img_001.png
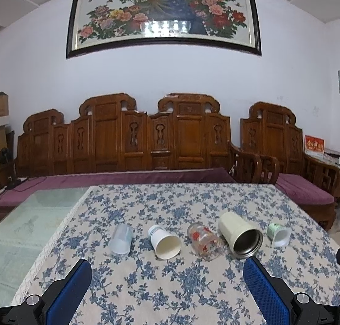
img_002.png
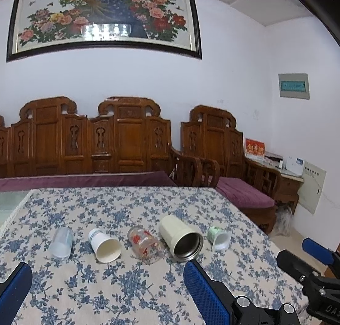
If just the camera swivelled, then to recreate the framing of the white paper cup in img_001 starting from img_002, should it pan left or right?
left
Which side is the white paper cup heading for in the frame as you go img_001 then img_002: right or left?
left
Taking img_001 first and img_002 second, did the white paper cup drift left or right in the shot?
left
